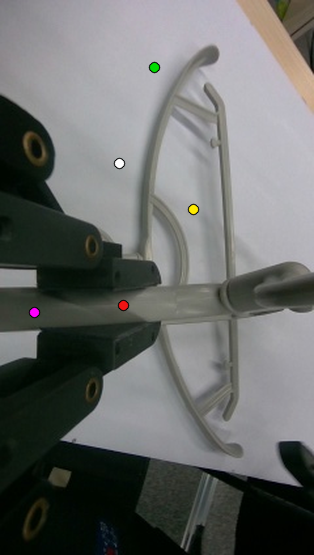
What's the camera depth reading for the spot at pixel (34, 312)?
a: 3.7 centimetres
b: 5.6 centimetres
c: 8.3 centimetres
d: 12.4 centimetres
c
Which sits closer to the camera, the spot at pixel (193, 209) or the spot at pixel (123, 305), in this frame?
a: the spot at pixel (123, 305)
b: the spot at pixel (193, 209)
a
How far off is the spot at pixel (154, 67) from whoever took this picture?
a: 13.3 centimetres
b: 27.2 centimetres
b
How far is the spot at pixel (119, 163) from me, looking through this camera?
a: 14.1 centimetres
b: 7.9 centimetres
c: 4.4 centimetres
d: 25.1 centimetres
d
